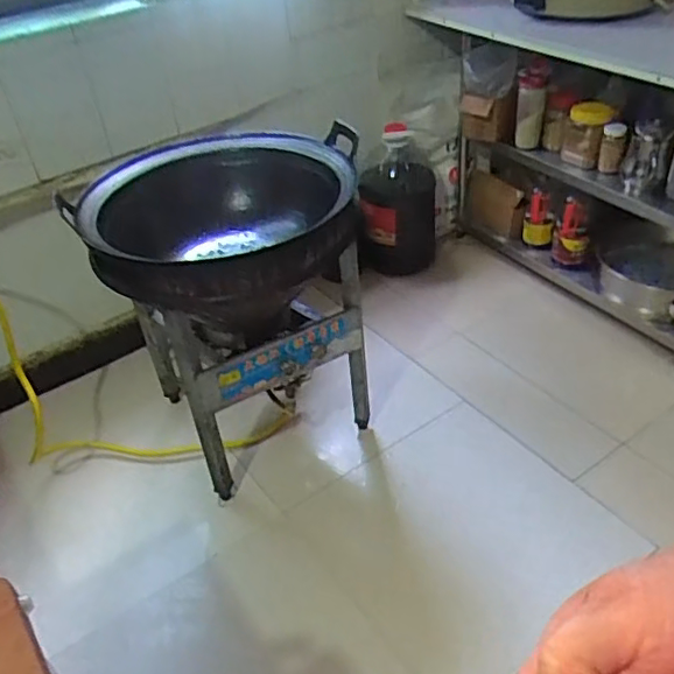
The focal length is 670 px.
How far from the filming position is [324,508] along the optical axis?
1593mm

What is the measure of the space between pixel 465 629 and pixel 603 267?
1.161 meters

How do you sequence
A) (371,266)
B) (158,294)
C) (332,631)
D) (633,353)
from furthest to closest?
(371,266) → (633,353) → (332,631) → (158,294)

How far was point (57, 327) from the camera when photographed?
1886 mm

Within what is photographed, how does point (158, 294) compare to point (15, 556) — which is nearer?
point (158, 294)

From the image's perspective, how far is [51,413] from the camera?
6.244 ft

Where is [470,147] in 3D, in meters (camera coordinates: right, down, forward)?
(0.445, -0.632, 2.232)

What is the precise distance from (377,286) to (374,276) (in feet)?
0.111

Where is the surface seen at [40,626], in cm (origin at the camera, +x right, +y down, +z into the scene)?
(-62.5, 61.0, 141.0)

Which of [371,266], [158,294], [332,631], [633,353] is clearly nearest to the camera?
[158,294]

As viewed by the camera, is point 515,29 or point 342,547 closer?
point 342,547

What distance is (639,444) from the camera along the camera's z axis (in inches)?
67.88

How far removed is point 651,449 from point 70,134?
1727 mm

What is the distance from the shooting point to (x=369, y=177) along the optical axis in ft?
7.049

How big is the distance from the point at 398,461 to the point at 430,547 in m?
0.229

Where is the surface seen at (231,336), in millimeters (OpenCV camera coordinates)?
(-245, -1, 1551)

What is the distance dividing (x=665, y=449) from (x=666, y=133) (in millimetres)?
826

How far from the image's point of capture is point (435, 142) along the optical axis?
2.235 m

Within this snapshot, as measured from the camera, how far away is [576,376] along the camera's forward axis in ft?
6.190

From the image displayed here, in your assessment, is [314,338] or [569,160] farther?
[569,160]

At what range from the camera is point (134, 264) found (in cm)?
120.2

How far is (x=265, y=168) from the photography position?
1520mm

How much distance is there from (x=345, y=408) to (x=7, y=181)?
1023mm
